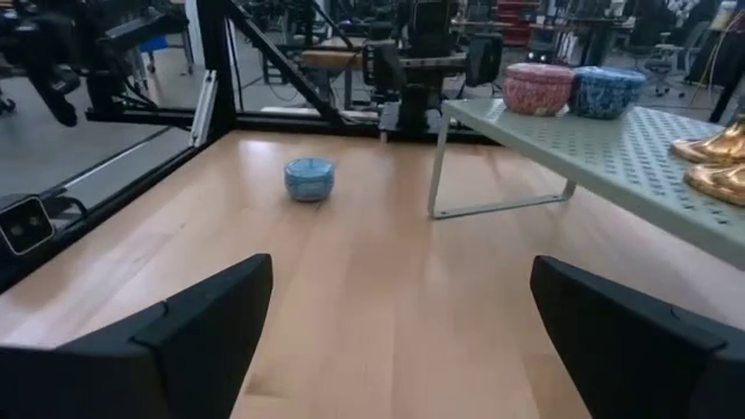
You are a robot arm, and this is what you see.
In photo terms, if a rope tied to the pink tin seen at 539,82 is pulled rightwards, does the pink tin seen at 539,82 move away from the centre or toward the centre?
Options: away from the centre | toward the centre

away from the centre

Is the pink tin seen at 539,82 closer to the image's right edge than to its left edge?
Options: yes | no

yes

